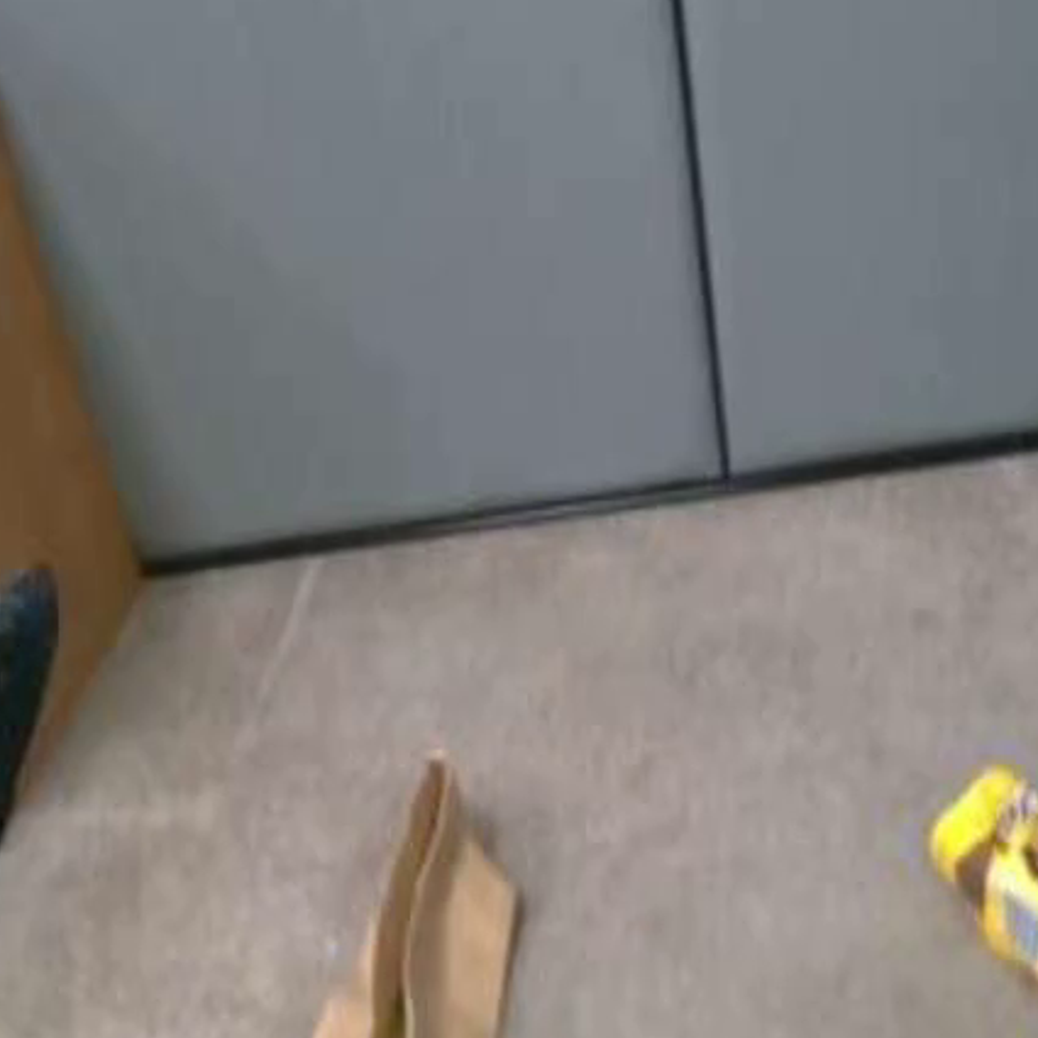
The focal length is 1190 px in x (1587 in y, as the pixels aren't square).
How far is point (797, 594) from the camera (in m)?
0.857
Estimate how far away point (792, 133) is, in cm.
83.7
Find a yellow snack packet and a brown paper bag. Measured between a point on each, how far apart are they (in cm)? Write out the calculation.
Yellow snack packet: at (1009, 848), depth ≈ 62.1 cm
Brown paper bag: at (409, 1036), depth ≈ 64.7 cm
Gap in the image plane ≈ 32.7 cm
Depth gap = 64.7 − 62.1 = 2.6 cm
Straight-line distance = √(gap in the image plane² + depth gap²) = √(32.7² + 2.6²) = 32.8 cm
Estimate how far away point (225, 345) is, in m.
1.021
